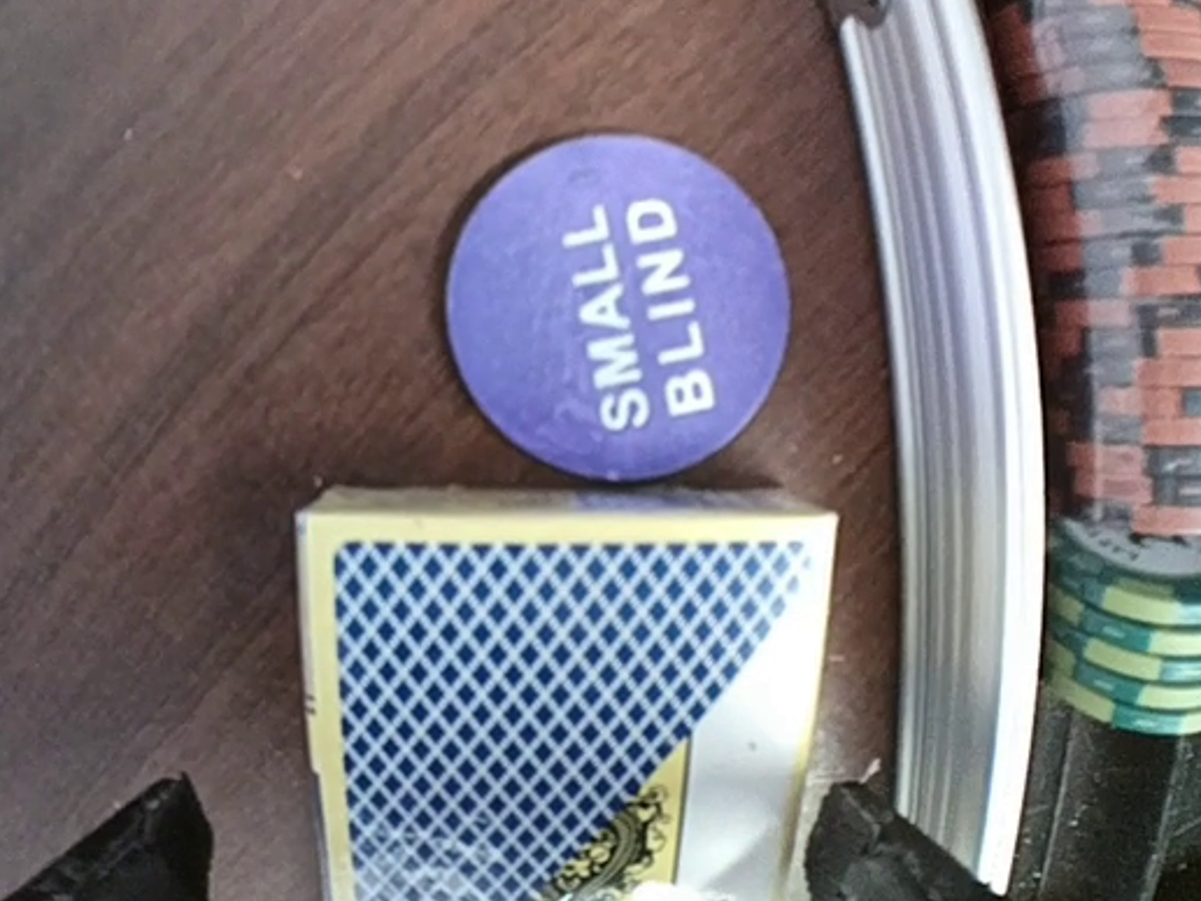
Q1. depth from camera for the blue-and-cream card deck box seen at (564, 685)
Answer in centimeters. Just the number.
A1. 8.9

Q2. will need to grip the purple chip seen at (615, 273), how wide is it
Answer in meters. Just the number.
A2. 0.047

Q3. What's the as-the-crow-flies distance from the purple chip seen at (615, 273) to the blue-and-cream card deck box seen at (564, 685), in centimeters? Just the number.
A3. 5.4

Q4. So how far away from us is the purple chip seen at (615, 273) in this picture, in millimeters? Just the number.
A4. 103

